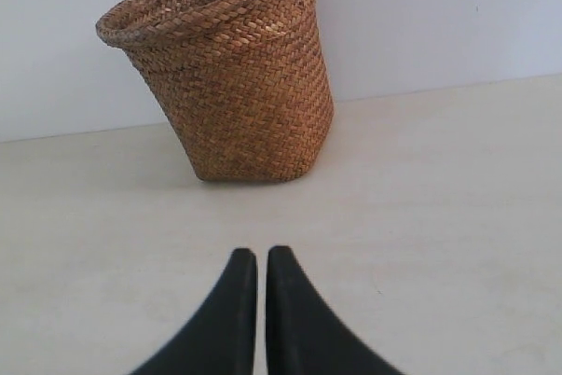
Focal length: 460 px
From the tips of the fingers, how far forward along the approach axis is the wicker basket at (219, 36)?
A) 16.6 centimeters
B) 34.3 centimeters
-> B)
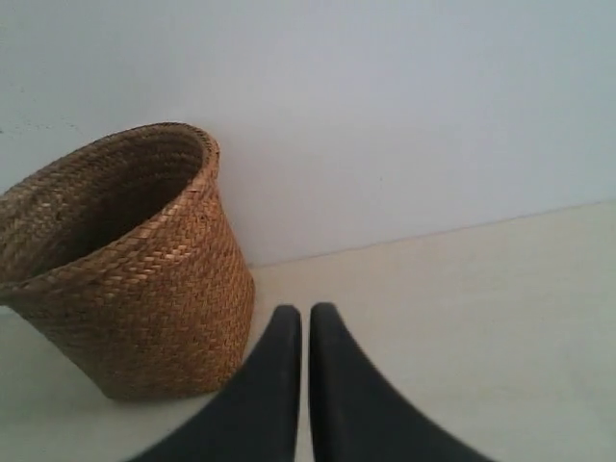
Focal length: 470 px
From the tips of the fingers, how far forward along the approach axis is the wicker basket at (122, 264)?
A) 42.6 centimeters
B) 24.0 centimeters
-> B)
